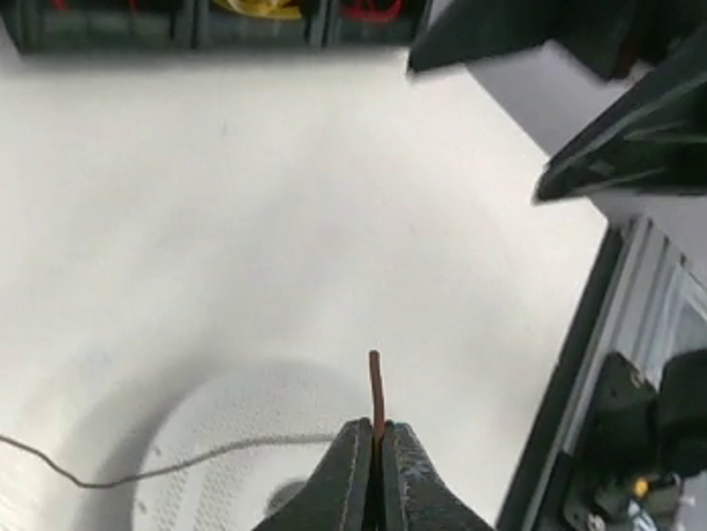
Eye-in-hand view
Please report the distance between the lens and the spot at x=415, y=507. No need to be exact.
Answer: 10 cm
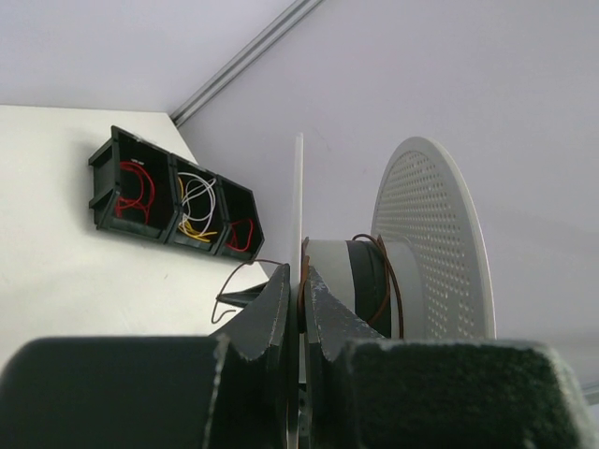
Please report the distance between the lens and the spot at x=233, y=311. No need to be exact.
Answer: 76 cm
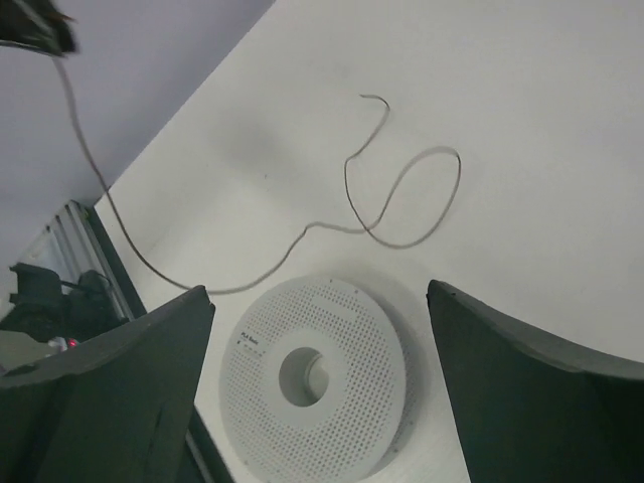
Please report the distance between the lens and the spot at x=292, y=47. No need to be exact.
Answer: 66 cm
